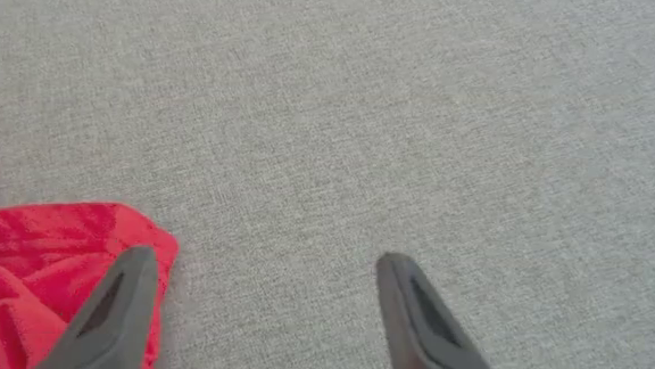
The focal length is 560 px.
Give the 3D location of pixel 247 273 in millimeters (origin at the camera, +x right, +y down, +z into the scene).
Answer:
(-27, 31, 189)

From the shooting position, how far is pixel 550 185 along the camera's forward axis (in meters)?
0.219

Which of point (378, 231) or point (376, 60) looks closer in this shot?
point (378, 231)

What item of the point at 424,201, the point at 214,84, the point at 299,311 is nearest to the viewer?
the point at 299,311

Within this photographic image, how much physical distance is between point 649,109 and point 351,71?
11.8 cm

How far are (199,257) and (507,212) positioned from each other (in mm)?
110

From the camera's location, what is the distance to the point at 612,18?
27.6 centimetres

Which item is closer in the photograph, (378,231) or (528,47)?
(378,231)

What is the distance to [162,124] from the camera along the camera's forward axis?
0.226 m

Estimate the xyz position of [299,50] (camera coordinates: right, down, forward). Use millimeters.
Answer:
(-13, -60, 255)

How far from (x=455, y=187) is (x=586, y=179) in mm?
48

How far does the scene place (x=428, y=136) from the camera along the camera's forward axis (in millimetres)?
228

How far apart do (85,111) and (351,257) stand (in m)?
0.130

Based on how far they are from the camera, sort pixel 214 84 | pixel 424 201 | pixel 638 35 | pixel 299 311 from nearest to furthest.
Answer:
pixel 299 311
pixel 424 201
pixel 214 84
pixel 638 35

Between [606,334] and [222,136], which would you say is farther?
[222,136]

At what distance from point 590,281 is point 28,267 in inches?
7.24

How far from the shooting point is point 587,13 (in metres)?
0.277

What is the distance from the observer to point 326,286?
0.188m

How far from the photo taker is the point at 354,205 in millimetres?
207

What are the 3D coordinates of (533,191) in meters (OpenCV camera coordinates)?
(0.074, 0.003, 0.216)

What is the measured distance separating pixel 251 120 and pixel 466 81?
9.1 cm

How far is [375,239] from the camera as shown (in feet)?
0.655

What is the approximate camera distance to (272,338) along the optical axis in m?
0.177
